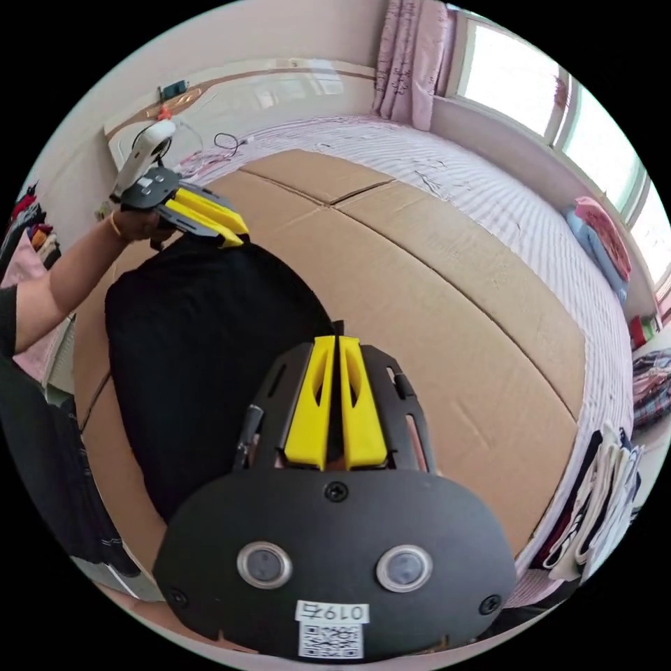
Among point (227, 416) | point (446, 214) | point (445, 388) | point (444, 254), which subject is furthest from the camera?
point (446, 214)

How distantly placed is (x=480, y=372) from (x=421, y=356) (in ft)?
0.374

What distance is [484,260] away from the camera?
1.270 feet

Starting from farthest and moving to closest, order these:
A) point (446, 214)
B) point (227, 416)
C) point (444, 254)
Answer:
point (446, 214) > point (444, 254) > point (227, 416)

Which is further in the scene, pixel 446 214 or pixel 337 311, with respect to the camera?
pixel 446 214

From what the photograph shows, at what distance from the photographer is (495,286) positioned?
355mm

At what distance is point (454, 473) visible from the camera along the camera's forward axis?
214mm

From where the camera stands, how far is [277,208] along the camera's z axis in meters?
0.439

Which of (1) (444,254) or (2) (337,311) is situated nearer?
(2) (337,311)

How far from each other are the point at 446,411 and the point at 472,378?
7.5 centimetres

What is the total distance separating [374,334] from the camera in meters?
0.298

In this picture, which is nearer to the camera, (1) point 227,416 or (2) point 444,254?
(1) point 227,416

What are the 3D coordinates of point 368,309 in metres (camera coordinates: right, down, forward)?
(0.049, -0.052, 0.316)

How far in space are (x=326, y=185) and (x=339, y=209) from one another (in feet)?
0.521

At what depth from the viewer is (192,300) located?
28.0cm

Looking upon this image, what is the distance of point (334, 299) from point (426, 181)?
76.2 cm

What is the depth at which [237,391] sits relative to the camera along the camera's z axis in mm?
236

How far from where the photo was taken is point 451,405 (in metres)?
0.255

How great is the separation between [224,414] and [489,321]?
476mm

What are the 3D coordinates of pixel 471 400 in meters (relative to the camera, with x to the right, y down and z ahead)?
(0.208, 0.094, 0.257)

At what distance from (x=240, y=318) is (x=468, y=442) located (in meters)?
0.391

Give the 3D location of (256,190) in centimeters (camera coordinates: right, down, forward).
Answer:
(-26.8, -48.8, 49.4)

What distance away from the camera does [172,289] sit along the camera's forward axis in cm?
28.9
